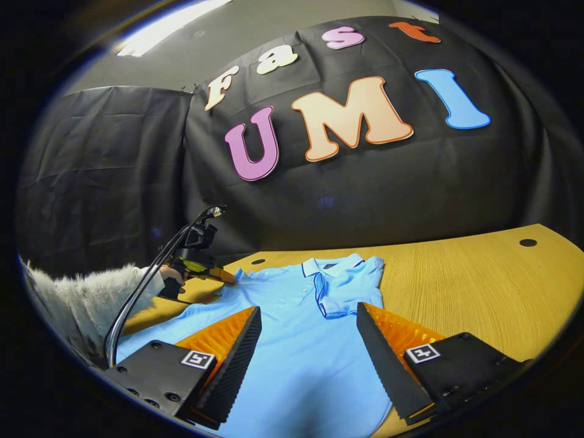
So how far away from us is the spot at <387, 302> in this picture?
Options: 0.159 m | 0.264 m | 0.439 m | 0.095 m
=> 0.264 m
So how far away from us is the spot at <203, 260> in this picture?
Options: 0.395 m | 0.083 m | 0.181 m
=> 0.395 m
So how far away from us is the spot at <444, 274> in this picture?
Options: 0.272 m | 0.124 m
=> 0.272 m
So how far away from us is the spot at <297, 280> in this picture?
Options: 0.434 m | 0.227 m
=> 0.434 m
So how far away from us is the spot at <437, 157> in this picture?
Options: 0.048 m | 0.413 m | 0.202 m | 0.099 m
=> 0.413 m
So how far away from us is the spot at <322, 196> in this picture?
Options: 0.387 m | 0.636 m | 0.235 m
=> 0.636 m
